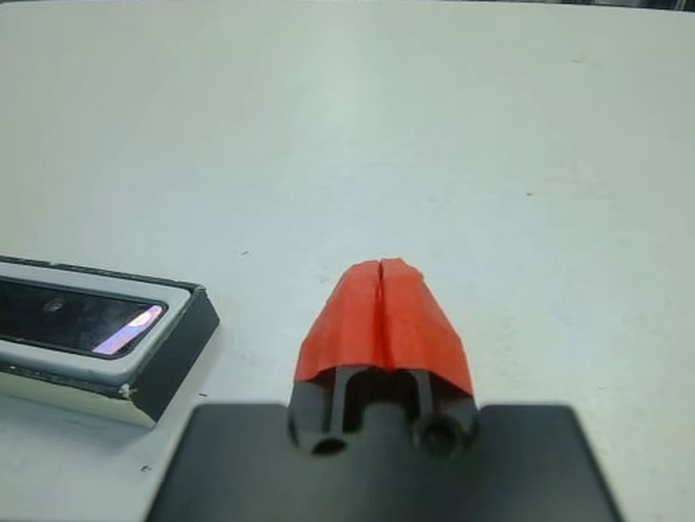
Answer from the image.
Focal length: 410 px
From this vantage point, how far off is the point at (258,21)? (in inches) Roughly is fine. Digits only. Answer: 21
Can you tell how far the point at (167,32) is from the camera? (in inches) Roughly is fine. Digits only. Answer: 20
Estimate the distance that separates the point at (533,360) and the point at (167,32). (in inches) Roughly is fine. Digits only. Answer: 22
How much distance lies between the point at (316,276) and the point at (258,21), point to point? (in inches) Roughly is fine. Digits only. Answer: 18
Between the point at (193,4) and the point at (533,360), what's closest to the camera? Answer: point at (533,360)
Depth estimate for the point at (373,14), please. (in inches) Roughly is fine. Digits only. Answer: 20
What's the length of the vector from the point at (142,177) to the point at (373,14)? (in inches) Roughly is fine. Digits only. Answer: 15
